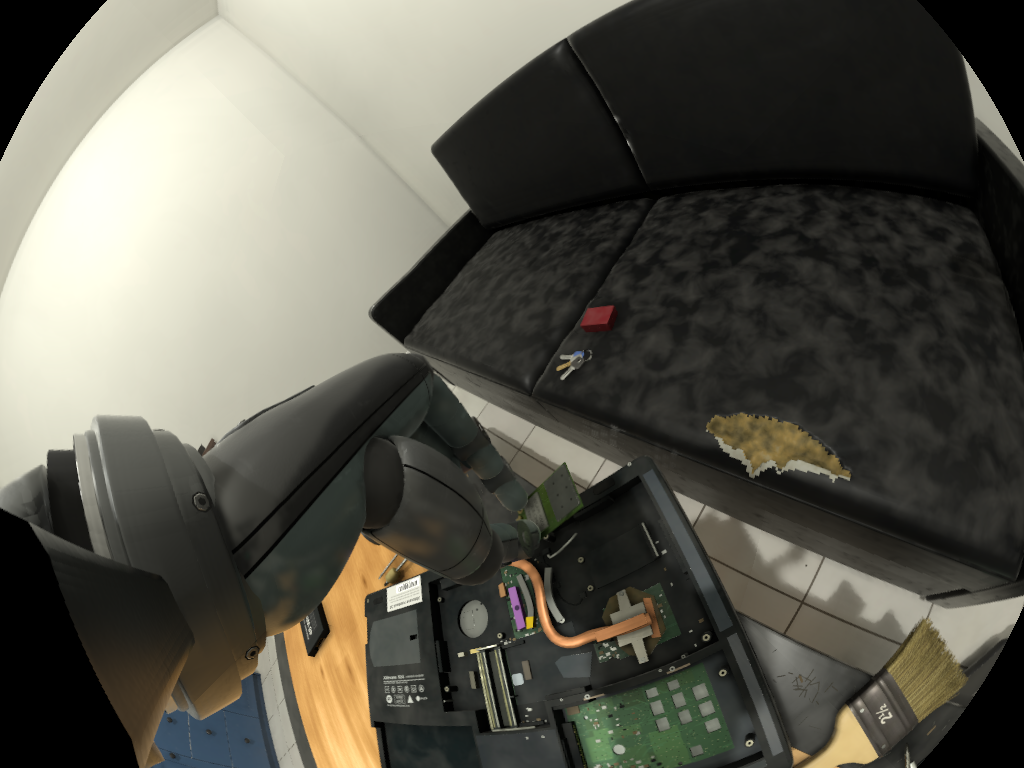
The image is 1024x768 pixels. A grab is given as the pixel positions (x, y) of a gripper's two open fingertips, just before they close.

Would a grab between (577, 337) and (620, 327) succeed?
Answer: No

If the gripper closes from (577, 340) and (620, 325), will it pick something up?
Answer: No

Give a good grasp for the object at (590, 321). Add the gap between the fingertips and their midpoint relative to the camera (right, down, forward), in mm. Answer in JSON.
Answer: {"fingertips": [[578, 330], [621, 319]], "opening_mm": 85, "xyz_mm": [154, -104, 575]}

